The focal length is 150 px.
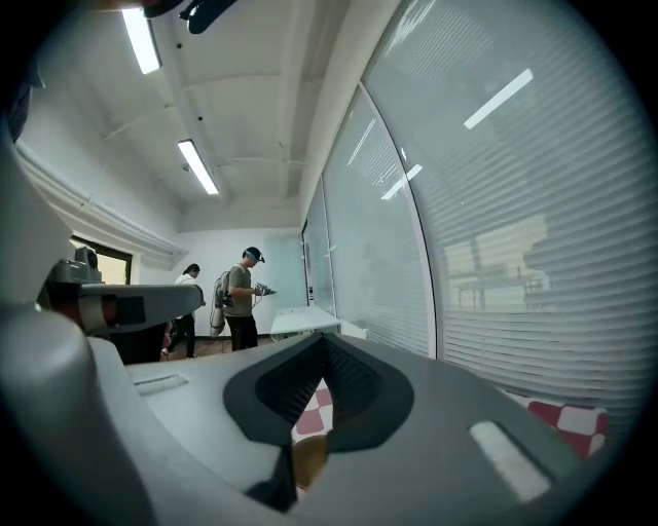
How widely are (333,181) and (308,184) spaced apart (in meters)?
1.149

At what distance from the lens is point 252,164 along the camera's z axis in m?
2.479

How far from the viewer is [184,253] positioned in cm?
265.9

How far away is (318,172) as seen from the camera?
1729 millimetres

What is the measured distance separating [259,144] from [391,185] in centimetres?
254.6

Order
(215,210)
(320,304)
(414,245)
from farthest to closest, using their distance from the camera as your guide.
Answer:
1. (215,210)
2. (320,304)
3. (414,245)

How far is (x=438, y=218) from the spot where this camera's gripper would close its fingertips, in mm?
532

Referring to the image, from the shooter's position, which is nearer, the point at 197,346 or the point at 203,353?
the point at 203,353

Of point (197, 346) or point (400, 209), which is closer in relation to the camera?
point (400, 209)

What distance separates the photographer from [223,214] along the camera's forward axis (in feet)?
9.976

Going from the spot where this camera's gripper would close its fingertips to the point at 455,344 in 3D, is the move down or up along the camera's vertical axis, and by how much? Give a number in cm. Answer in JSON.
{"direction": "down", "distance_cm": 22.2}

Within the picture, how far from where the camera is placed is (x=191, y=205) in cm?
284.9

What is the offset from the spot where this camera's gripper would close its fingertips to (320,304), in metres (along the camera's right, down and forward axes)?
(-0.088, 0.569, 1.925)

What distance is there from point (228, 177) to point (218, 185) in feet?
0.860

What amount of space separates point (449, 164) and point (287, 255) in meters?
3.142

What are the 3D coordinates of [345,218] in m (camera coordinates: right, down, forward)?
(0.138, -0.296, 1.129)

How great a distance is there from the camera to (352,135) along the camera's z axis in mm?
907

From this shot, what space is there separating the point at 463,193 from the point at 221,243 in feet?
12.057

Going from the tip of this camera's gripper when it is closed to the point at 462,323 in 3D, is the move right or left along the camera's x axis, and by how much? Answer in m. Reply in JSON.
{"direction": "right", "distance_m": 0.414}

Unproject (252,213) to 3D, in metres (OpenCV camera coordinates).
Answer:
(-1.679, -1.011, 3.226)

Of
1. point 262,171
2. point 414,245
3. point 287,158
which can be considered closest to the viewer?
point 414,245

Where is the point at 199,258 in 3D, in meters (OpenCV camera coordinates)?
(-2.670, 0.004, 2.736)

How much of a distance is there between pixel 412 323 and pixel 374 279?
311 mm

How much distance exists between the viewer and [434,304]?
45.7cm

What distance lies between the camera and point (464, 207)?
1.144ft

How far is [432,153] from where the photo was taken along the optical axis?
41.2 cm

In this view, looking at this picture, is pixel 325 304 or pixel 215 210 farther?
pixel 215 210
